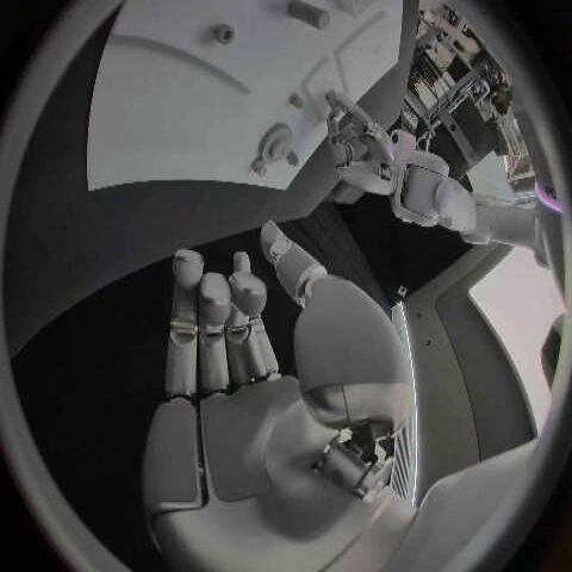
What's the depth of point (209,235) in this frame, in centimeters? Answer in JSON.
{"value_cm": 31.6}
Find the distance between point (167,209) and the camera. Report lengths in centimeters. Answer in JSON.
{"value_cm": 17.7}
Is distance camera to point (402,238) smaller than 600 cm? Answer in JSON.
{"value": true}
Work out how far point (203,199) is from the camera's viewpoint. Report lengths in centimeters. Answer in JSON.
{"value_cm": 22.1}
